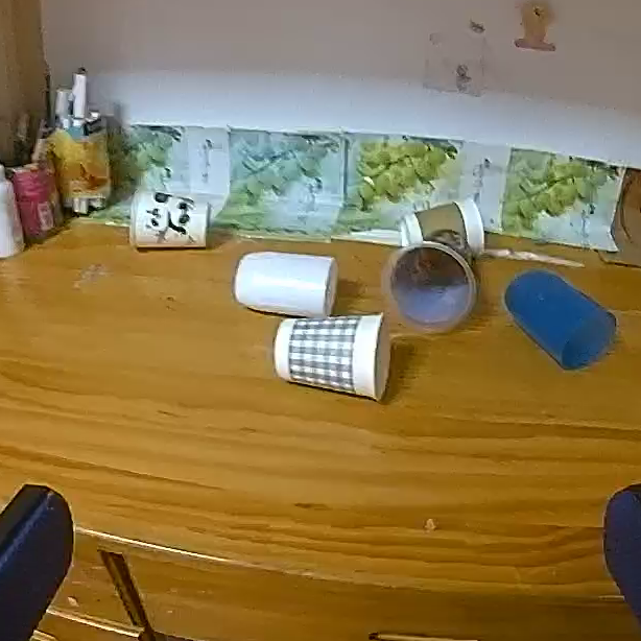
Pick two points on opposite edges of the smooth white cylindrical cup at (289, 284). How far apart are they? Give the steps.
Physical span ≈ 9.8 cm
Opposite edges: (233, 280), (335, 288)
Span in the image = sqrt((335 - 233)^2 + (288 - 280)^2) = 102 px
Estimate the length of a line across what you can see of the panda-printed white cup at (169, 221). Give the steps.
Physical span ≈ 9.0 cm
Opposite edges: (131, 221), (210, 221)
Span in the image = 210 - 131 = 79 px
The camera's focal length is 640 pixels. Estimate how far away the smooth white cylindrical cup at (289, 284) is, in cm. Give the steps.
Depth = focal length * physical span / span in the image = 640 * 9.8 / 102 = 61.5 cm
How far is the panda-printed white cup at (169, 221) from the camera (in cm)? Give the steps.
Depth = focal length * physical span / span in the image = 640 * 9.0 / 79 = 72.9 cm
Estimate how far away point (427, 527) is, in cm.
41.9
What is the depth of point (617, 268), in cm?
72.8
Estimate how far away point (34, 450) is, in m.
0.46
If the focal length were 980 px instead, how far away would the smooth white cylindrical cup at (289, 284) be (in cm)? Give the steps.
Depth = focal length * physical span / span in the image = 980 * 9.8 / 102 = 94.2 cm
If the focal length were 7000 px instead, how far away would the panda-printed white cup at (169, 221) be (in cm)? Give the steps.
Depth = focal length * physical span / span in the image = 7000 * 9.0 / 79 = 797.5 cm
